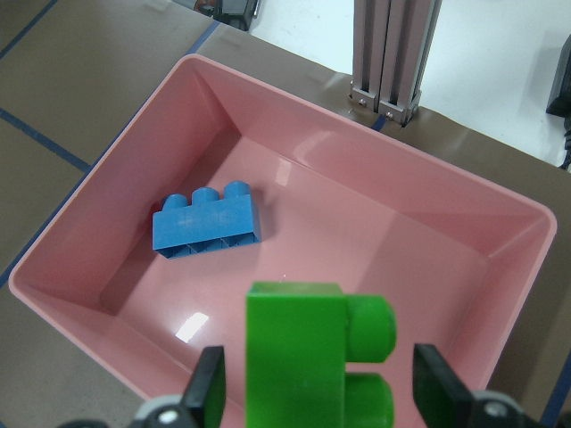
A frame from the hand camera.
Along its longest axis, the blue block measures 9.6cm.
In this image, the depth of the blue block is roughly 36.9cm.
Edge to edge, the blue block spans 6.0cm.
